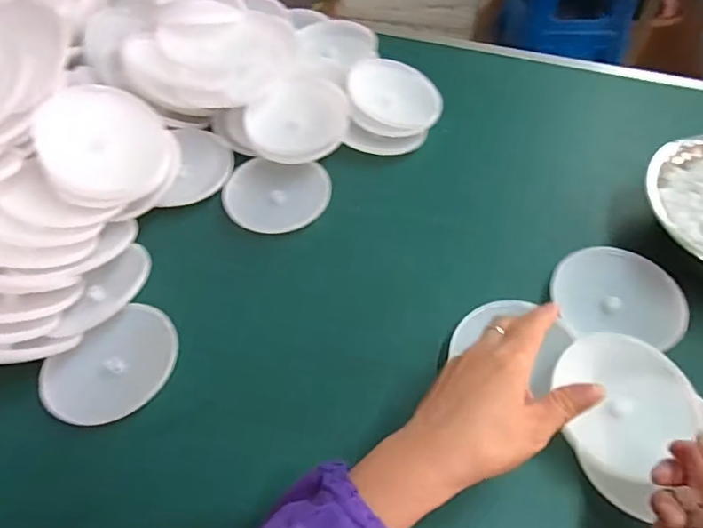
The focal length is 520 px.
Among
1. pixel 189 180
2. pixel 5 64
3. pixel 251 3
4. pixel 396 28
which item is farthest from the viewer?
pixel 396 28

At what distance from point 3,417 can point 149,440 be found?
0.382ft

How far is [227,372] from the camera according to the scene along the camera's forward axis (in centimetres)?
50.5

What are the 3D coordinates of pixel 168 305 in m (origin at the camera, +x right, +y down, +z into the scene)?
(-0.175, 0.039, 0.493)

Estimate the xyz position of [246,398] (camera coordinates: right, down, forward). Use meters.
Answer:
(-0.103, 0.132, 0.507)

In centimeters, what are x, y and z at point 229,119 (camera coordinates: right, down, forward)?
(-14.3, -16.9, 60.5)

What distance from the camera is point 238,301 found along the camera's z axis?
1.709 feet

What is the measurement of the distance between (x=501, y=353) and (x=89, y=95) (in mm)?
444

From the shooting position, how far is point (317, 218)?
0.56 m

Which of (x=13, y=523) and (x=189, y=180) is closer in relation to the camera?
(x=13, y=523)

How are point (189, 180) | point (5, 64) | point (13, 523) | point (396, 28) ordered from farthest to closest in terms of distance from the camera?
point (396, 28) → point (189, 180) → point (5, 64) → point (13, 523)

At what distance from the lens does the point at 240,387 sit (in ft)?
1.67

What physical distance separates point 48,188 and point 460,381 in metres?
0.41

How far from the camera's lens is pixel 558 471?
0.39 meters

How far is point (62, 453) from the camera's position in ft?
1.39

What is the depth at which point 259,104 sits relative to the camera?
0.58 m

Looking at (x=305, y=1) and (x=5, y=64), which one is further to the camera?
(x=305, y=1)

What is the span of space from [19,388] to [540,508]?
430 millimetres

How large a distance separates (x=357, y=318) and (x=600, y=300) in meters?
0.24

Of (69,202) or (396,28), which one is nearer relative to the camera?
(69,202)

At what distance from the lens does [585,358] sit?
436 millimetres

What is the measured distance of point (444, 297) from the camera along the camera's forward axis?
1.774 feet

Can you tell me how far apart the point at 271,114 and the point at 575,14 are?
1.61 meters
